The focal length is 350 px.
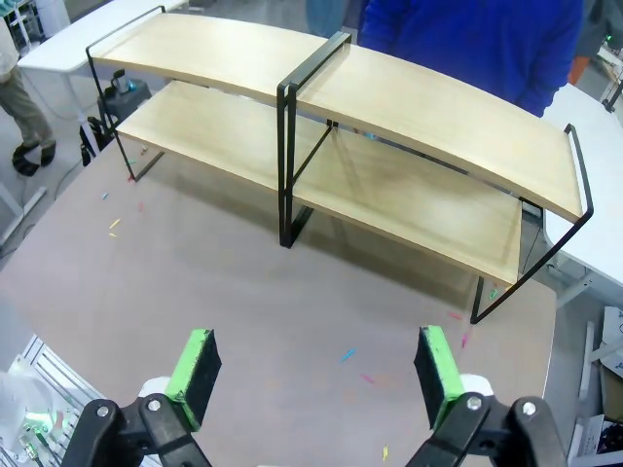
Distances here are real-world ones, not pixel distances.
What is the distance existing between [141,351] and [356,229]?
0.487 m

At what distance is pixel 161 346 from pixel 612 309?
218.0 centimetres

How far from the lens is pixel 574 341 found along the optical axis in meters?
1.473

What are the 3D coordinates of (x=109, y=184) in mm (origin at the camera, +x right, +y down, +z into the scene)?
(-493, -138, 755)

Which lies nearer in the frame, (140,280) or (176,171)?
(140,280)

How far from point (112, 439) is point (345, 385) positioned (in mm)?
529

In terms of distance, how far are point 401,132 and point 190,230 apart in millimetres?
486

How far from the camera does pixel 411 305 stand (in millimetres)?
645

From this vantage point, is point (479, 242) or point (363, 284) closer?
point (479, 242)

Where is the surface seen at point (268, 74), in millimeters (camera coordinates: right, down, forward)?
(-59, -227, 442)

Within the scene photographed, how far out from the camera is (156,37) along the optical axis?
51.7 centimetres

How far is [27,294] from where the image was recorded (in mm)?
587

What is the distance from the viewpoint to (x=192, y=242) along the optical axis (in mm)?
687

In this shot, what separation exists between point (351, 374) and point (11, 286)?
766 millimetres

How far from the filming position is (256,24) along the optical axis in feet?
1.763

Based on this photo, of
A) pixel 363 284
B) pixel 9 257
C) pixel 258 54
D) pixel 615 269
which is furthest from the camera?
pixel 9 257

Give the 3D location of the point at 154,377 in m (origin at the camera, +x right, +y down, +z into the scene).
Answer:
(-0.273, 0.236, 0.539)

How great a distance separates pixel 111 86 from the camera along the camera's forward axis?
1.712m

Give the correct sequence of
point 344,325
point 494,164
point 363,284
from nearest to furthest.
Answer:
point 494,164, point 344,325, point 363,284

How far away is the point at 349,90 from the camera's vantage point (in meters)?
0.430

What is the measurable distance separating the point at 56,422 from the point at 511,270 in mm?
964

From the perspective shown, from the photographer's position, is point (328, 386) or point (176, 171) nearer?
point (328, 386)

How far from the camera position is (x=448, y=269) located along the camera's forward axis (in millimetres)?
693
